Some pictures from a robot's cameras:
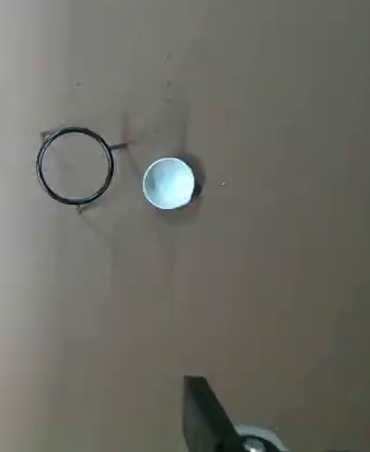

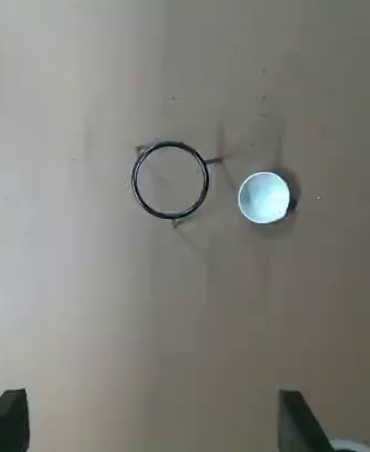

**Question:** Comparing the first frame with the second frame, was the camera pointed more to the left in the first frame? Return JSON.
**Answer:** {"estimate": "no"}

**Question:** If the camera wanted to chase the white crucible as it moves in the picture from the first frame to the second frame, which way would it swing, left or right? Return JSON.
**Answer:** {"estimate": "right"}

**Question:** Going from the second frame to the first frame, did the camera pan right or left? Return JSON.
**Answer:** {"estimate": "right"}

